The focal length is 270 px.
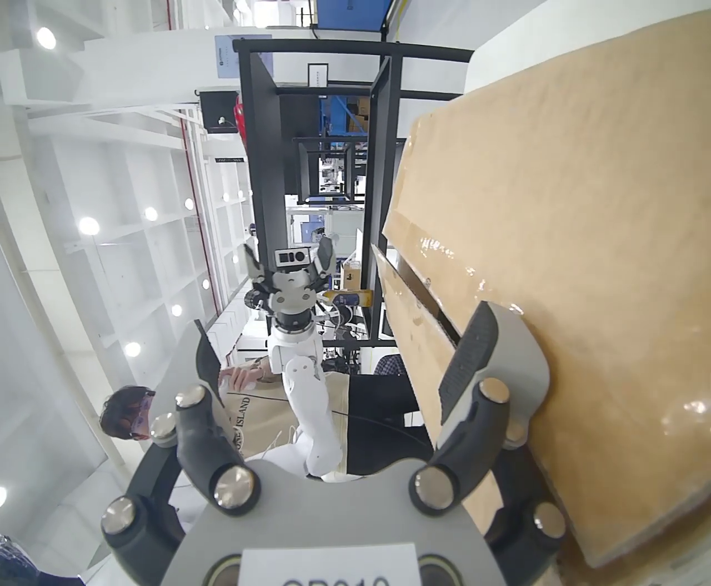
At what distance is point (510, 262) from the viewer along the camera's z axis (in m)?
0.105

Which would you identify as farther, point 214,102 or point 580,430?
point 214,102

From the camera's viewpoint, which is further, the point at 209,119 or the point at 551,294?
the point at 209,119

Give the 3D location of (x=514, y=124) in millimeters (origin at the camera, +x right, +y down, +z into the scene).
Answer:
(70, -72, 110)

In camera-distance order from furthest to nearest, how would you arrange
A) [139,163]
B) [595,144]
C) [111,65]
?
[139,163] → [111,65] → [595,144]

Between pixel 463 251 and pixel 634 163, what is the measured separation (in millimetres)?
77

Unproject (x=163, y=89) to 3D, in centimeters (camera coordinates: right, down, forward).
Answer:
(-193.0, -209.7, 259.1)

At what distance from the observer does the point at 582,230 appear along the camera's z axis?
81 mm

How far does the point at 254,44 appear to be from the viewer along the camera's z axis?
1.706ft

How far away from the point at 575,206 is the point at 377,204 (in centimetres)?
67.4

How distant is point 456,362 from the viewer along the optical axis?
90 millimetres

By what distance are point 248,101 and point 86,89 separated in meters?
3.737

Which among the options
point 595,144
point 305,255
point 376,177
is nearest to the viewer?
point 595,144

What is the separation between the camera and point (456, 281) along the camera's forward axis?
0.469ft

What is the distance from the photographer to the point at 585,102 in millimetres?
80

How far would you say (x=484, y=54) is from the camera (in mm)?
403

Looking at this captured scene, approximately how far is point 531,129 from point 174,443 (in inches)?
6.42

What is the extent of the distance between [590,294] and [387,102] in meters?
0.671

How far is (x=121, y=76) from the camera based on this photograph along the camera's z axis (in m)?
2.541

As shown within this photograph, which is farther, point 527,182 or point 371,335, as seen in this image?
point 371,335

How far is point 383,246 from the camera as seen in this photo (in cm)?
71.5

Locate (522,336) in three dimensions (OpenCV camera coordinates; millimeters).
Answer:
(53, 14, 81)

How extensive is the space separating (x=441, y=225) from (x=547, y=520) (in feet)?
0.473
